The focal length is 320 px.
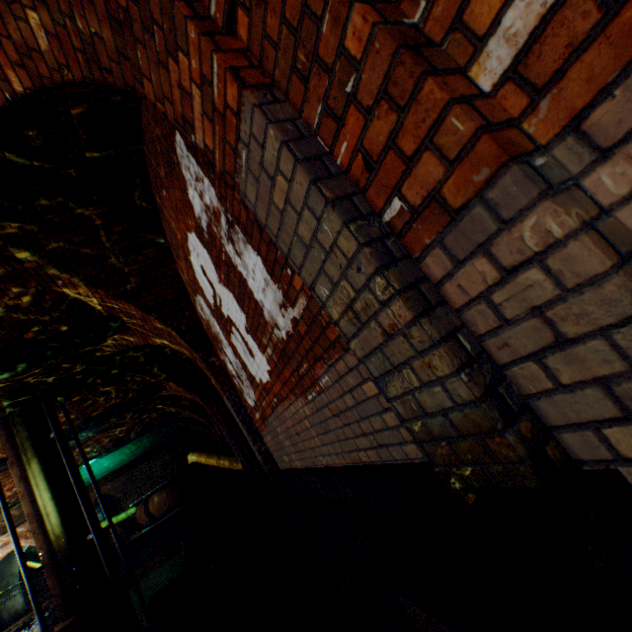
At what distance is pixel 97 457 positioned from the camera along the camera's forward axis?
12.6 metres

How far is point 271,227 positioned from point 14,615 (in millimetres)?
31754

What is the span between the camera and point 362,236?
1.00 meters

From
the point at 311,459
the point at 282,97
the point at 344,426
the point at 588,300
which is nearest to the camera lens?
the point at 588,300

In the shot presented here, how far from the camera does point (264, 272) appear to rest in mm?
2234

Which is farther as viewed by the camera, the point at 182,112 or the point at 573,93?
the point at 182,112

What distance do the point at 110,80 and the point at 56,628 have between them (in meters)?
8.36

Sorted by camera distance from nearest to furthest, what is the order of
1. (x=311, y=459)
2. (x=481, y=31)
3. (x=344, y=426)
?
(x=481, y=31) < (x=344, y=426) < (x=311, y=459)

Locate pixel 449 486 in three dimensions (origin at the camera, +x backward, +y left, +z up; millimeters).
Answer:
(-1138, -482, -613)

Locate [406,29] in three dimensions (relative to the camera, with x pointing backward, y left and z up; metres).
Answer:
(-0.79, -0.22, 0.71)

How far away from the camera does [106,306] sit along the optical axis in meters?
5.18

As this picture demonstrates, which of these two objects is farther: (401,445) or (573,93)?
(401,445)

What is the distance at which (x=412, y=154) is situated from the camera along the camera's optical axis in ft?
2.65

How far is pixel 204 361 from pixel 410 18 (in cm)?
543

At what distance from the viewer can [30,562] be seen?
945 inches

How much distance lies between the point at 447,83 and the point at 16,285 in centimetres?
556

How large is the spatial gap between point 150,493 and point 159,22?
559 inches

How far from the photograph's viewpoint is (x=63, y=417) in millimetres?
8305

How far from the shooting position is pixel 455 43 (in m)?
0.77

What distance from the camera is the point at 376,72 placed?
796mm

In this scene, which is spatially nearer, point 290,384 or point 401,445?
point 401,445

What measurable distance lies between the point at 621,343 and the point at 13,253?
5438 millimetres

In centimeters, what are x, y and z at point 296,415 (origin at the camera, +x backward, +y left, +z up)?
(-307, 19, -97)
